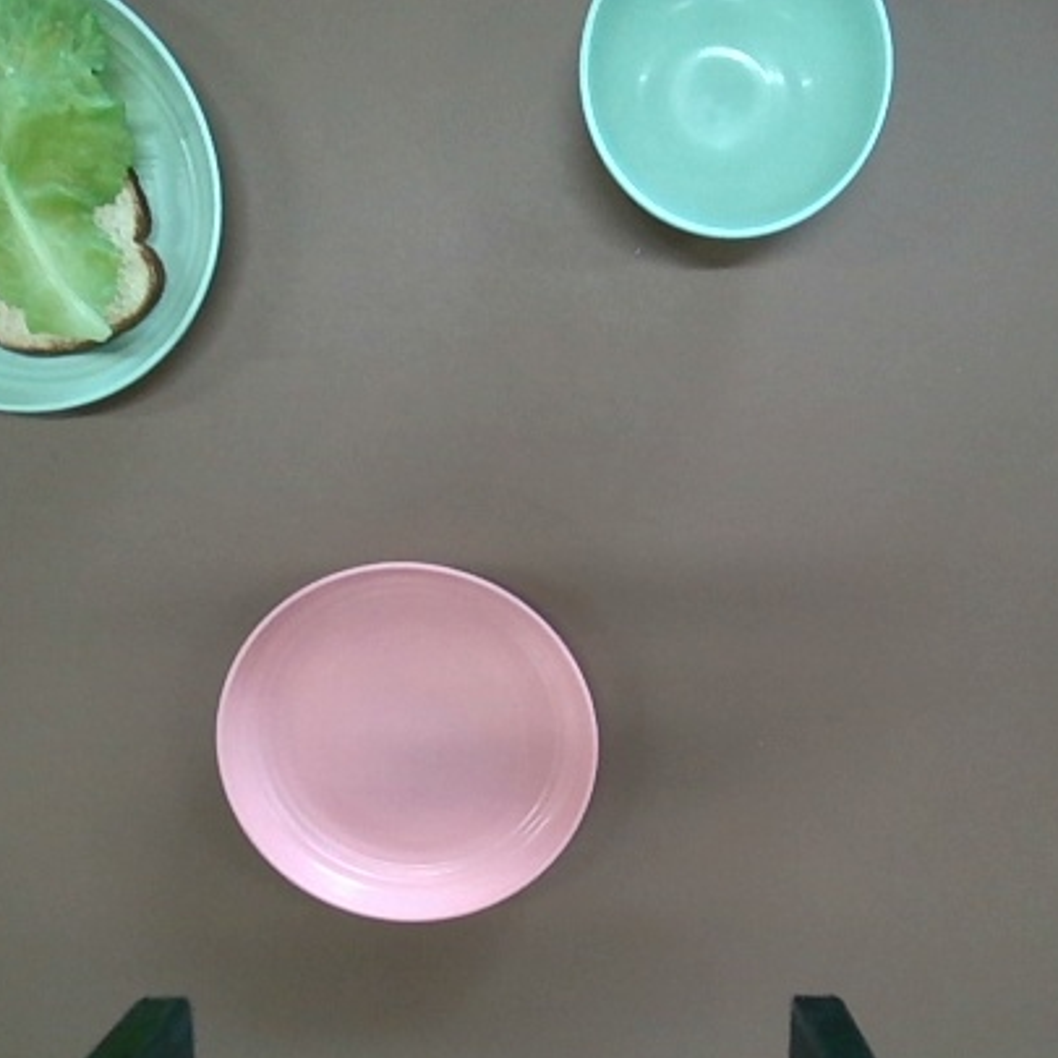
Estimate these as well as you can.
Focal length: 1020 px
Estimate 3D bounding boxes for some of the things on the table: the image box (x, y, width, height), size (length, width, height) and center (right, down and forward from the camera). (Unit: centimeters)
1. pink plate: [217, 562, 381, 360]; [19.3, 19.2, 1.7]; [-6.3, 11.5, 53.5] cm

